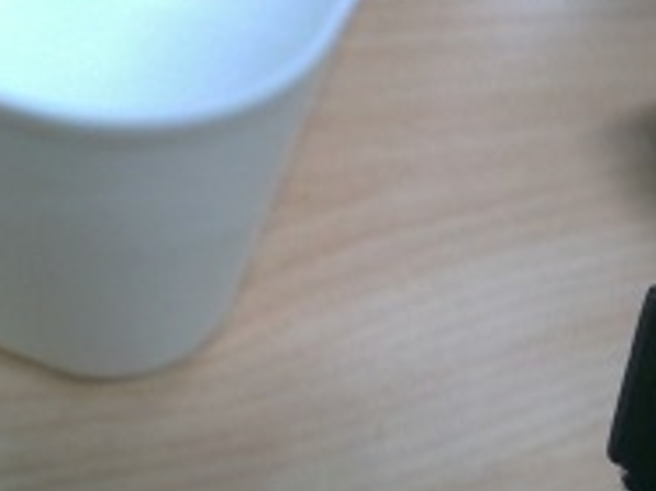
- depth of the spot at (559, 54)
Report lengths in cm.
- 30 cm
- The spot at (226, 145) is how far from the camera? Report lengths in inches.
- 5 in
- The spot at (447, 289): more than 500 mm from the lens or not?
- no
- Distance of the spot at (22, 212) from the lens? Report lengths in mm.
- 122 mm
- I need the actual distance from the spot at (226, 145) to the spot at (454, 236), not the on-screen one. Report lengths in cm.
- 13 cm
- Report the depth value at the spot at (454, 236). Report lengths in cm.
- 23 cm
